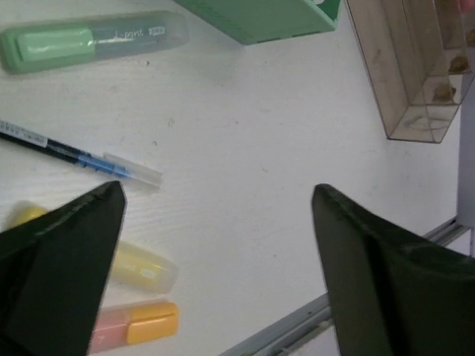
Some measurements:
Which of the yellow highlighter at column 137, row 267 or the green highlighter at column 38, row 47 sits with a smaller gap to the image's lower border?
The yellow highlighter.

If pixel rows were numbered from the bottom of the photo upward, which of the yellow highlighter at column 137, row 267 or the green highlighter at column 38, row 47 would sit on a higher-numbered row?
The green highlighter.

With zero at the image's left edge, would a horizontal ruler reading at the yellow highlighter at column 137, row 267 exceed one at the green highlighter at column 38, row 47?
Yes.

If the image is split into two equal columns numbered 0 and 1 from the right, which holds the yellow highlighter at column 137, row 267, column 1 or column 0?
Column 1.

